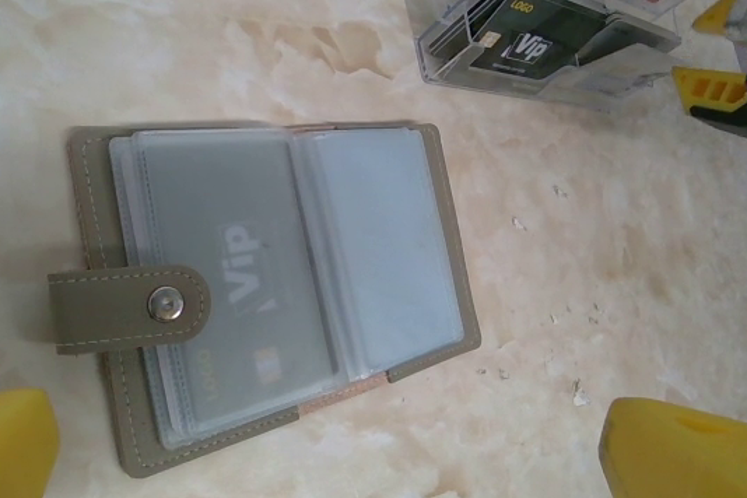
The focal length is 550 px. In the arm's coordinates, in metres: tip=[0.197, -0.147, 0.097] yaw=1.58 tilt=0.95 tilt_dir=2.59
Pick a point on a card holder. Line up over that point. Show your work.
Card holder: pixel (370, 249)
Where the gripper would land: (156, 408)
Error right in the image: about 0.078 m
Error up in the image: about 0.058 m
Image right, in the arm's axes = (cos(yaw), sin(yaw)) = (cos(1.58), sin(1.58)) = (-0.009, 1.000)
Image up, in the arm's axes = (-sin(yaw), cos(yaw)) = (-1.000, -0.009)
Move = error right * image right + error up * image up = 0.078 * (-0.009, 1.000) + 0.058 * (-1.000, -0.009) = (-0.059, 0.077) m
Goal = tip + move = (0.197, -0.147) + (-0.059, 0.077) = (0.138, -0.070) m
Length of the move = sqrt((-0.059)^2 + 0.077^2) = 0.097 m
Already lined up (within 0.02 m)? 0.097 >= 0.02, so no
